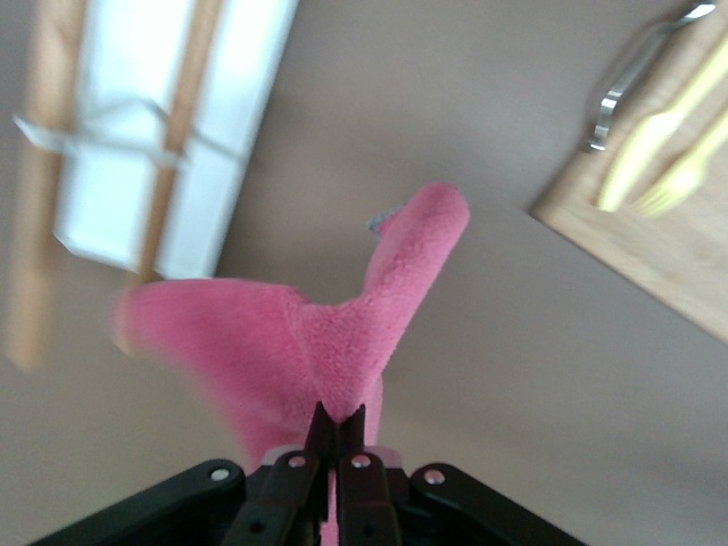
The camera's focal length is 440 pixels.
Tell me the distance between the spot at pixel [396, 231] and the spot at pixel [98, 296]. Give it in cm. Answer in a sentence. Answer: The distance of the spot at pixel [396, 231] from the spot at pixel [98, 296] is about 30.1 cm.
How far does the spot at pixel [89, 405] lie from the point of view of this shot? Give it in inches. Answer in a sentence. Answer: The spot at pixel [89, 405] is at a depth of 15.6 in.
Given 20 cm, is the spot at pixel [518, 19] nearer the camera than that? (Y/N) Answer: N
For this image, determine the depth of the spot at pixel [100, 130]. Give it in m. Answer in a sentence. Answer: The z-distance from the camera to the spot at pixel [100, 130] is 0.291 m.
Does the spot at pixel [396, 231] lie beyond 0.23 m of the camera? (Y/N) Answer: N
